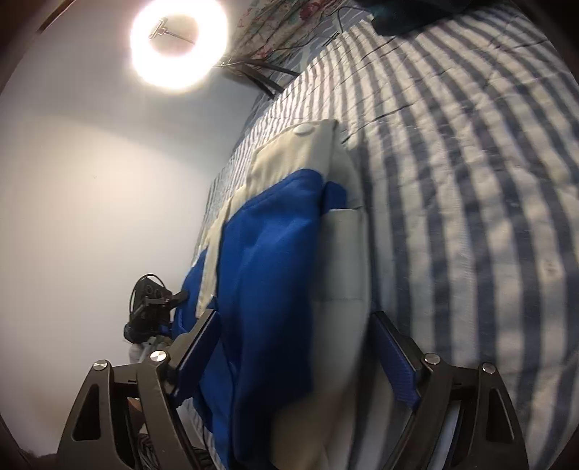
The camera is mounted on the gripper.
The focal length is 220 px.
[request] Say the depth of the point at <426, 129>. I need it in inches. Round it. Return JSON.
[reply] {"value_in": 4}
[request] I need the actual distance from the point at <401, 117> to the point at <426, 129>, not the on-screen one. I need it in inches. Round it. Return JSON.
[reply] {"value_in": 1}
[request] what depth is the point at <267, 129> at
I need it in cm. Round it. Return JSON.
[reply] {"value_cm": 45}
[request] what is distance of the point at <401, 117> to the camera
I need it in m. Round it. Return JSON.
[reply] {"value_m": 0.13}
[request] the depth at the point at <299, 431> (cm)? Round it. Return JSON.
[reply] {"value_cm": 9}
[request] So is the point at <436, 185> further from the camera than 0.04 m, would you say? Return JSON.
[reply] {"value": true}
